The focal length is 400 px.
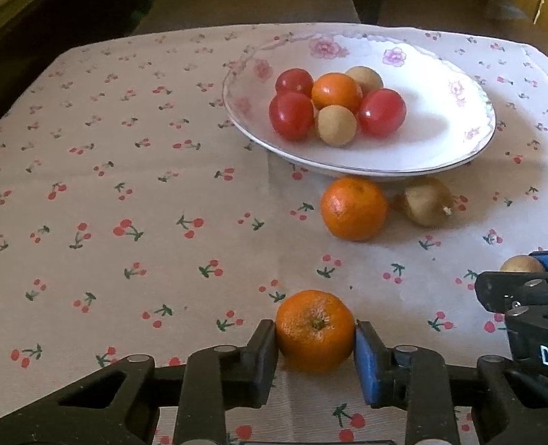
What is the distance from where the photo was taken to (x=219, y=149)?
0.859 ft

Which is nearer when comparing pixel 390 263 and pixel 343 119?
pixel 390 263

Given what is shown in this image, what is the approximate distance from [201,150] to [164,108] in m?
0.070

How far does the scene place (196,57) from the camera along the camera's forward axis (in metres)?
0.357

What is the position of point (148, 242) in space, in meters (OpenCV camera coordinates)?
(-0.069, 0.010, 0.213)

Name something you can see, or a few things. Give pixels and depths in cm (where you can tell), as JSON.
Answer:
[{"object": "white floral plate", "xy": [427, 146], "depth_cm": 25.3}, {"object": "small brown fruit", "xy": [523, 264]}, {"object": "brown longan-like fruit", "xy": [427, 200], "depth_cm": 20.2}, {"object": "mandarin", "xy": [355, 207], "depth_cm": 19.5}]

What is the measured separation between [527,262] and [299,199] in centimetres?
13.0

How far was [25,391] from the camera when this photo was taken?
6.06 inches

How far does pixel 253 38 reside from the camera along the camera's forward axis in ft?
1.229

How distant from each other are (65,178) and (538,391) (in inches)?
10.86

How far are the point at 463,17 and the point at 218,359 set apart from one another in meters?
1.393

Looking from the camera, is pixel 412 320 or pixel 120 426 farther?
pixel 412 320

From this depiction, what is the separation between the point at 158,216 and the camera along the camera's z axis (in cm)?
22.4

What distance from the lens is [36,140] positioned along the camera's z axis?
0.276 meters

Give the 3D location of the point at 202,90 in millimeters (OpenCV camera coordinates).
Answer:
(-61, -109, 317)

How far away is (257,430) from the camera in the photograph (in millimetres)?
149

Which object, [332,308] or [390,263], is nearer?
[332,308]

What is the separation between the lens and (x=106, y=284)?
0.194 meters
